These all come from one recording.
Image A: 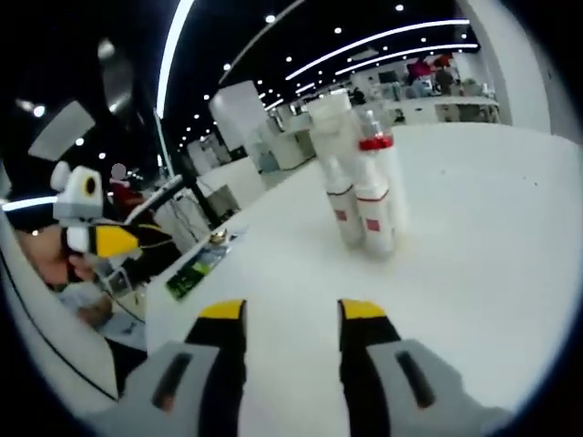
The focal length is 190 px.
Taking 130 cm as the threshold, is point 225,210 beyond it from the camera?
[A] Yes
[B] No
A

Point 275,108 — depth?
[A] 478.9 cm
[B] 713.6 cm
A

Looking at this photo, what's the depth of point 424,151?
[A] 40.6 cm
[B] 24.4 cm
A

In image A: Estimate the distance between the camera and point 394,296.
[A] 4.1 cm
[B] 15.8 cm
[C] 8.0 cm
B

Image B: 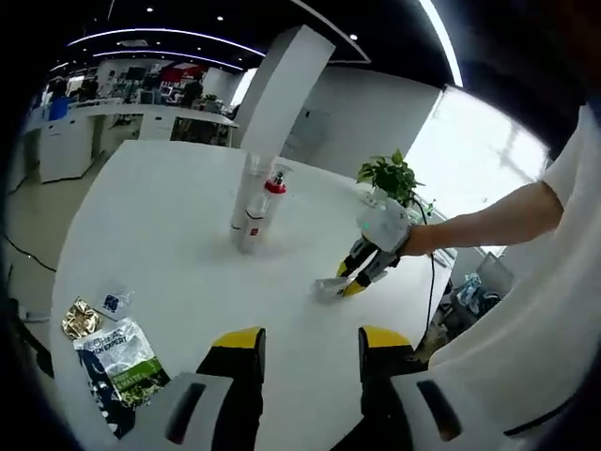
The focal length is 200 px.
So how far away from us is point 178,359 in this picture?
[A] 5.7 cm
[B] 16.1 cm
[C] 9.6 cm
B

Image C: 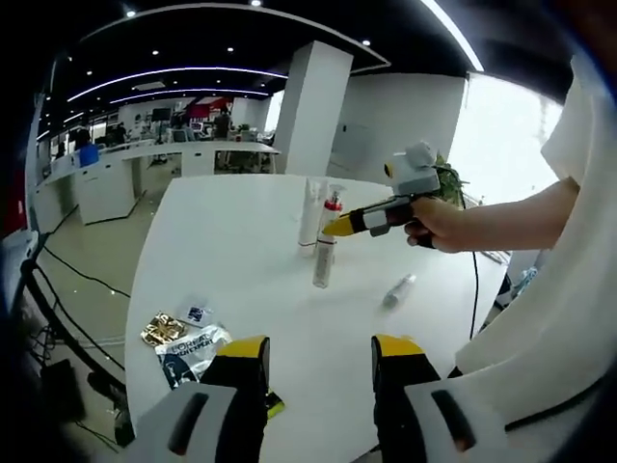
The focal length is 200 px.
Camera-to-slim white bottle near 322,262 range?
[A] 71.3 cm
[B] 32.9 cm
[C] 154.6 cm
B

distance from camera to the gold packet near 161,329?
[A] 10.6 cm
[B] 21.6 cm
B

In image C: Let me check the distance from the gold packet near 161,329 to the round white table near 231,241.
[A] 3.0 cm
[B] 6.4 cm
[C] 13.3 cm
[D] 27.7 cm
D

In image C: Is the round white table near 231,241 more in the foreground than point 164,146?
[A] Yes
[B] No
A

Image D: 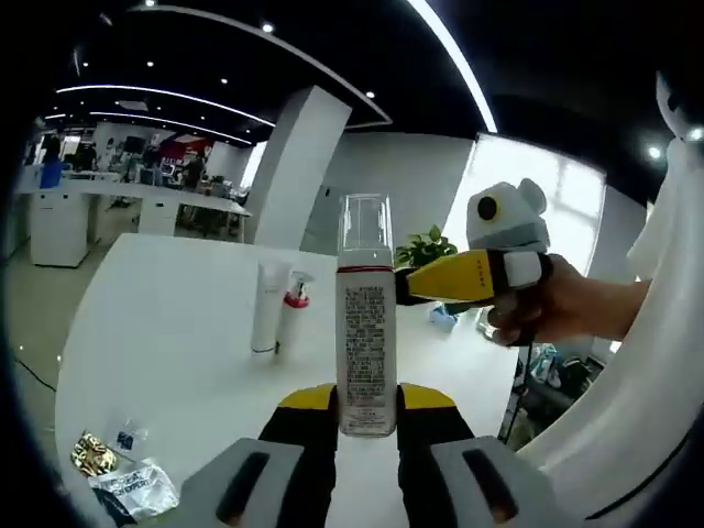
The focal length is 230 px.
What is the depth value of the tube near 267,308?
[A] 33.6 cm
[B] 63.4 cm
A

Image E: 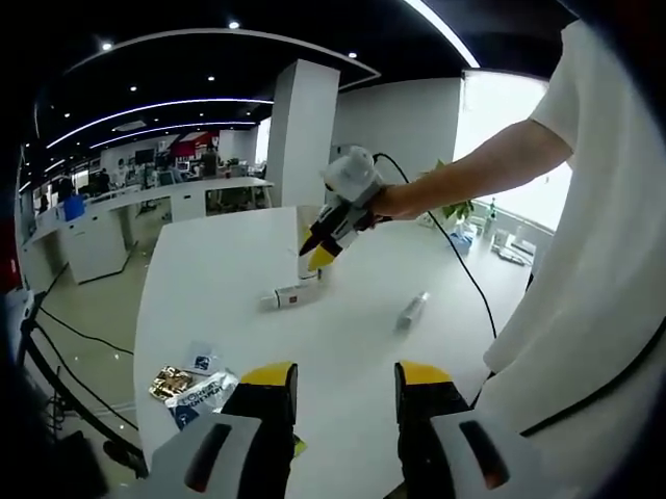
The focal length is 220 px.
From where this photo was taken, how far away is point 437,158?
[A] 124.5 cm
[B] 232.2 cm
B

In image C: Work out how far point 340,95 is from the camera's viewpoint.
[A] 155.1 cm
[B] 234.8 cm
B

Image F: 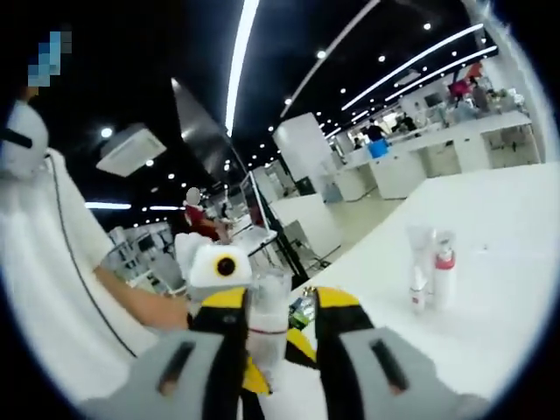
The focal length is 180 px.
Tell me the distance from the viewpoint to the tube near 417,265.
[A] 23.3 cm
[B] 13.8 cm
A

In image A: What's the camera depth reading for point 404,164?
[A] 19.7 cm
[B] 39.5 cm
B

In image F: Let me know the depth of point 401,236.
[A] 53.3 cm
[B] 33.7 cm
A

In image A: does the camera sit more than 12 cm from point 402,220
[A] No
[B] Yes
B

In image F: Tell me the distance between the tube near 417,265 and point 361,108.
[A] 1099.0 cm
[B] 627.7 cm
B

